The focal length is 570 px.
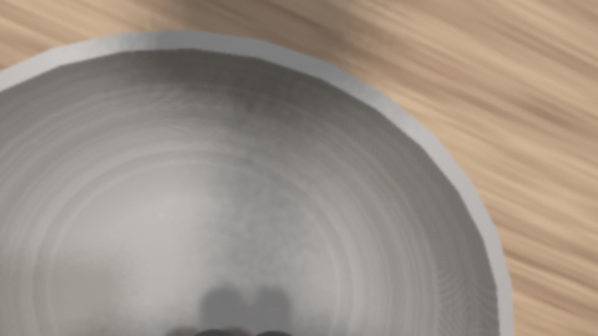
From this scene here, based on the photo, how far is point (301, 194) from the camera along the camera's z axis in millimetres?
138

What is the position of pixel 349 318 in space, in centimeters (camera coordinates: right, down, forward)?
(1.3, 4.0, 14.8)

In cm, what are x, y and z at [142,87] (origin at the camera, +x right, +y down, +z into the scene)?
(-3.2, -1.6, 11.2)

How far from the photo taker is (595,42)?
0.464ft

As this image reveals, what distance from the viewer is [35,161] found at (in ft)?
0.392

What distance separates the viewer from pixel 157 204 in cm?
13.6

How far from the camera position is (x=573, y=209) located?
0.503 ft

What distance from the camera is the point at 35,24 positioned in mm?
125

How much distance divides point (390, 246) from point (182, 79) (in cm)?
6.2

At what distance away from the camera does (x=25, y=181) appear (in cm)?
12.1

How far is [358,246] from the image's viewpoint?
140mm

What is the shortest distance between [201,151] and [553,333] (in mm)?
112
